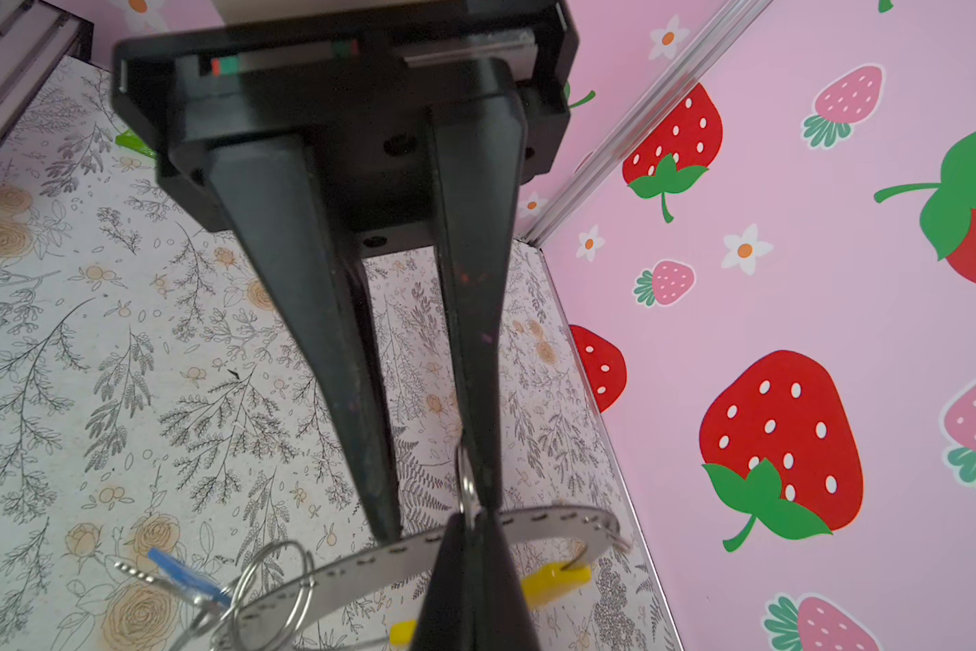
Operator: How far must I translate sideways so my jaws align with the blue-tagged key seen at x=176, y=569, in centimeters? Positive means right.
Robot: -19.7
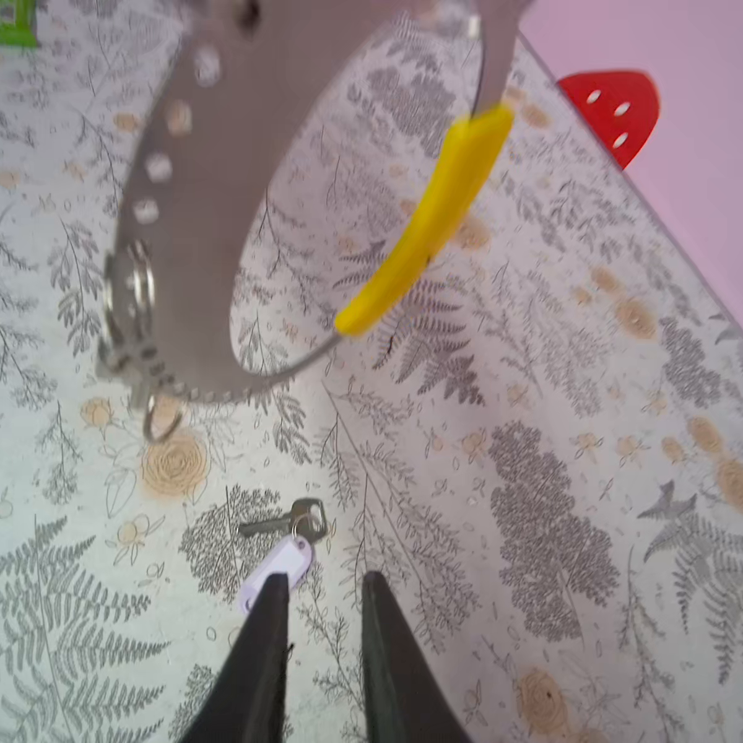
Operator: How far must I translate sideways so my jaws align with the lilac-tagged key seen at x=286, y=559, in centimeters? Use signs: + is right.
Robot: -2.0
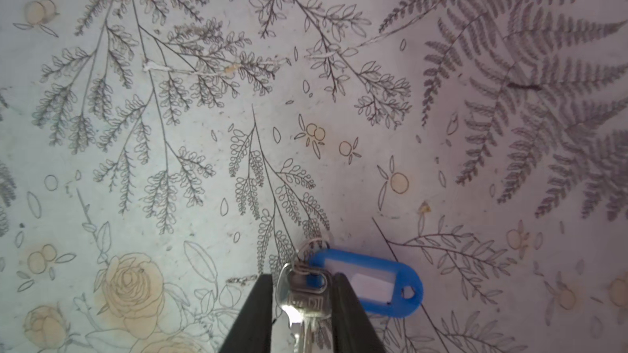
Operator: How far must I translate sideways so my jaws align with the blue tag seen at x=370, y=284, in centimeters? Positive means right.
Robot: +3.0
